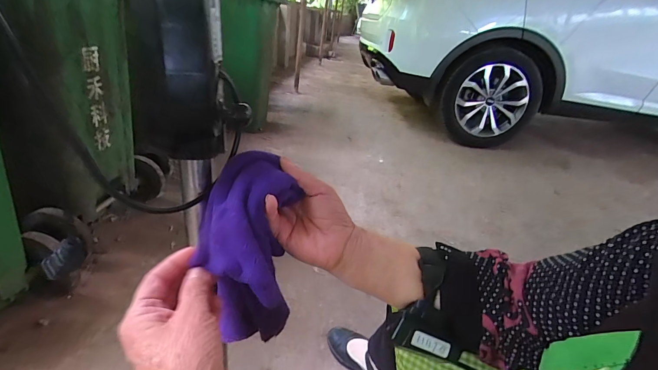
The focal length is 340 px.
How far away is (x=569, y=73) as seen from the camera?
7.663 ft

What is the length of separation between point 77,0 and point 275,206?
94.7 cm

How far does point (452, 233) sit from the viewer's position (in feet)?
5.394

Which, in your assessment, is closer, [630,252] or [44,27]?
[630,252]

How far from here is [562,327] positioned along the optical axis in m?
0.290

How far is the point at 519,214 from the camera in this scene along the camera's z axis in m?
1.864

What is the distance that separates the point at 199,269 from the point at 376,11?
255.1 cm

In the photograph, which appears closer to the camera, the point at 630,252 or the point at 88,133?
the point at 630,252

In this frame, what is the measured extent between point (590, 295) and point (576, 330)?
0.102 ft

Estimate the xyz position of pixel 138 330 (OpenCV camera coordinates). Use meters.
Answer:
(-0.133, 0.101, 0.237)

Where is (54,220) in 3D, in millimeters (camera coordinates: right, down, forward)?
(-778, 101, 963)

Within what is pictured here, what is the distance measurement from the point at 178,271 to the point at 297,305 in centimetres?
76.6

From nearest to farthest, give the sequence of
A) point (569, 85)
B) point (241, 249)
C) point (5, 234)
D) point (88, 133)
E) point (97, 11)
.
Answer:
point (241, 249), point (5, 234), point (97, 11), point (88, 133), point (569, 85)

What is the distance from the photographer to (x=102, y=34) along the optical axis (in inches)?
38.18

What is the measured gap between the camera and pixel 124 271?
42.59 inches

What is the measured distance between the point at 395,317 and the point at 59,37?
1.085m

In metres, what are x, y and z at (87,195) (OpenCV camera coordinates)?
(-0.798, 0.034, 1.125)

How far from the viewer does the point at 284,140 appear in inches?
97.38

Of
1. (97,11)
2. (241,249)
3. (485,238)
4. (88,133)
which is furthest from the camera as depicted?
(485,238)

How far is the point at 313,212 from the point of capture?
1.157 ft

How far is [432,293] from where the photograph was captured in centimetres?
34.1

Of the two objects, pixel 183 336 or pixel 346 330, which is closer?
pixel 183 336

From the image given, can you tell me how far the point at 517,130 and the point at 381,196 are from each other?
1.495 m
